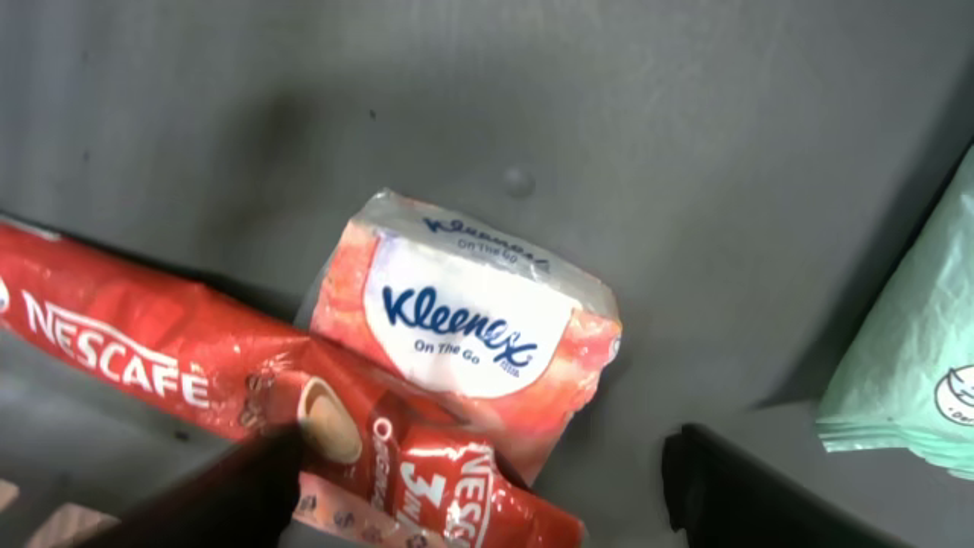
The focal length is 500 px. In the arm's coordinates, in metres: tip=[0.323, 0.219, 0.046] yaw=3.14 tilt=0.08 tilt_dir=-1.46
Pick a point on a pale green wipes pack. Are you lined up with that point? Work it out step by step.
Pale green wipes pack: pixel (898, 402)
Where the gripper would land: (483, 450)
Error right in the picture ≈ 0.080 m
Error up in the picture ≈ 0.009 m
Picture right, in the arm's axes = (cos(yaw), sin(yaw)) = (cos(3.14), sin(3.14)) = (-1.000, 0.002)
Picture up, in the arm's axes = (-sin(yaw), cos(yaw)) = (-0.002, -1.000)
Move = error right · picture right + error up · picture up = 0.080 · (-1.000, 0.002) + 0.009 · (-0.002, -1.000) = (-0.080, -0.009) m
New position = tip + move = (0.323, 0.219) + (-0.080, -0.009) = (0.243, 0.210) m
Distance to move = √((-0.080)² + (-0.009)²) = 0.081 m
Lined up (within 0.02 m)? 0.081 ≥ 0.02, so no
